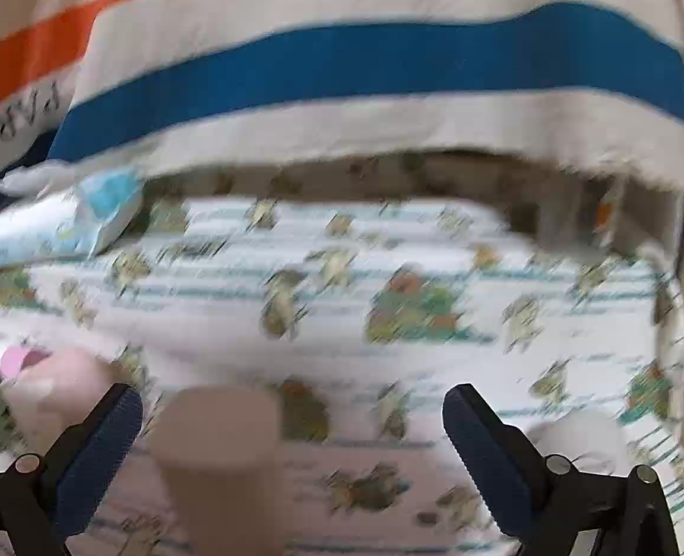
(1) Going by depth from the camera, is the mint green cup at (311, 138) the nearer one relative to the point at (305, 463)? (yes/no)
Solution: no mint green cup in this image
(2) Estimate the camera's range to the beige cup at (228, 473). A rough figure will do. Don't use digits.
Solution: fourteen centimetres
